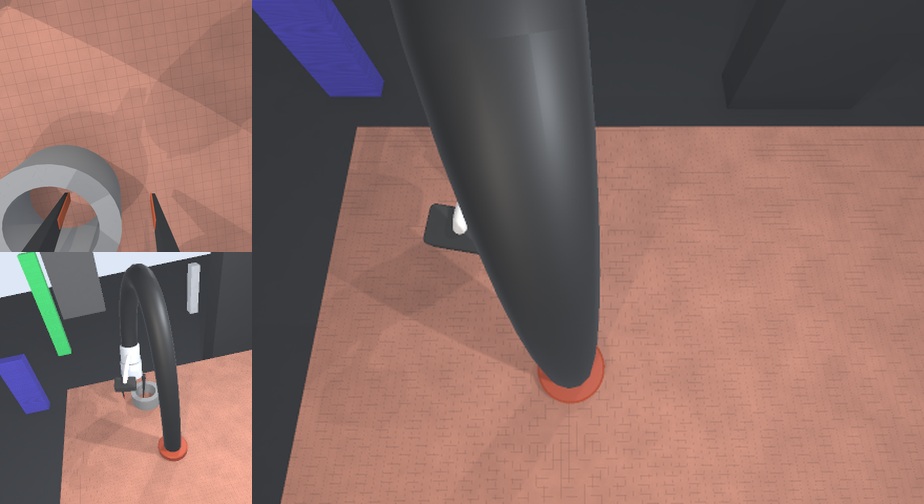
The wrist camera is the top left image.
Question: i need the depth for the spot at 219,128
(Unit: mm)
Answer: 188

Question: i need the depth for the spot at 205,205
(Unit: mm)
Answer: 205

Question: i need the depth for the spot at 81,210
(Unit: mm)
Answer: 199

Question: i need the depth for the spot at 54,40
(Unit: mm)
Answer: 165

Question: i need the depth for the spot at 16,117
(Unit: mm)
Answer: 176

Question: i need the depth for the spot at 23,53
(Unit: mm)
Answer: 166

